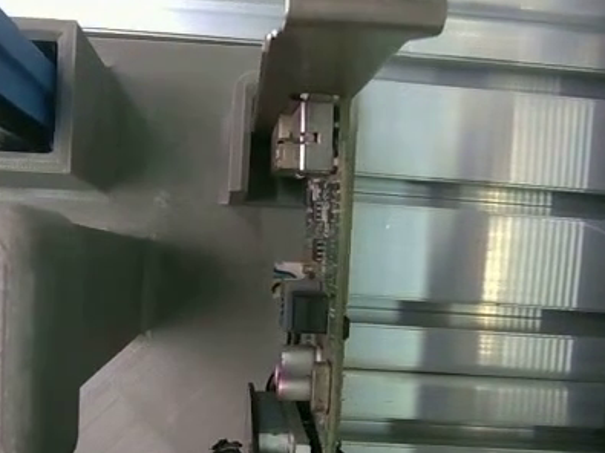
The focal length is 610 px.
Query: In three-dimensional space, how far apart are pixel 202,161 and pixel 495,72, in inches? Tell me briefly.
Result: The straight-line distance between pixel 202,161 and pixel 495,72 is 4.0 in.
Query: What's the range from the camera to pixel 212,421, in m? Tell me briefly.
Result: From the viewpoint of this photo, pixel 212,421 is 0.188 m away.
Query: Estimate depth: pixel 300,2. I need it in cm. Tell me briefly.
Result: Relative to the camera, pixel 300,2 sits at a depth of 7.2 cm.
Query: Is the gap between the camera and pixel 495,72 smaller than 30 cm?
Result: yes
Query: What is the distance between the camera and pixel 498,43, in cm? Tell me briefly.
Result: From the viewpoint of this photo, pixel 498,43 is 21.0 cm away.
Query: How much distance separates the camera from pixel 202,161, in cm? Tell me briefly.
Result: Pixel 202,161 is at a depth of 19.1 cm.
